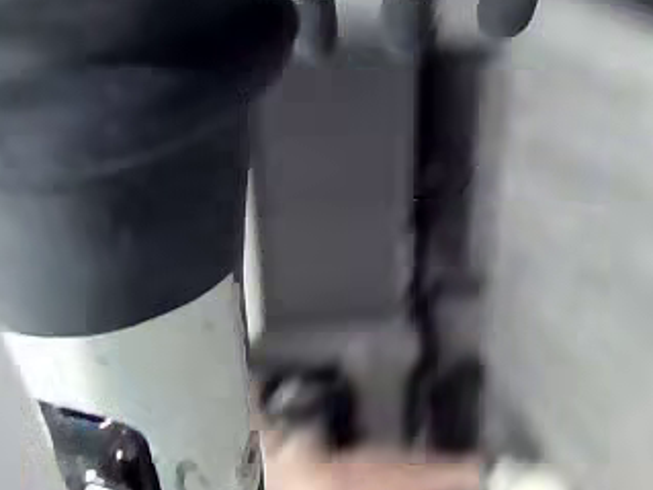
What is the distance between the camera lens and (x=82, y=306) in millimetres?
58

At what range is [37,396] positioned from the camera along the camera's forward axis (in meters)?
0.064

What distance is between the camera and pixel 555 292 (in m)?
1.113

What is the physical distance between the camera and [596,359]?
3.413 feet

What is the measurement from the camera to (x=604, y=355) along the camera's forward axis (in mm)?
1022

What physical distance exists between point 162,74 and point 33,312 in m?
0.026

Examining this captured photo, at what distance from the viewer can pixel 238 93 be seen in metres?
0.054

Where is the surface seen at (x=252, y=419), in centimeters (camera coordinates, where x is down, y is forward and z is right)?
(2.2, 8.3, -0.9)

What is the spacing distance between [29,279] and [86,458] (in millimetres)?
22

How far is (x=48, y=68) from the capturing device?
0.153 feet

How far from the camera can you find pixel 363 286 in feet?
4.217

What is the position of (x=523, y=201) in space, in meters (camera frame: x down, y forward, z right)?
(-0.083, 1.155, 0.369)

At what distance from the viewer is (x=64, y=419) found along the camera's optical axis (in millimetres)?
65

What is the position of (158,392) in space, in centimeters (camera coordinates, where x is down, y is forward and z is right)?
(1.5, 6.5, -1.7)

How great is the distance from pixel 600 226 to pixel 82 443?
1.018m
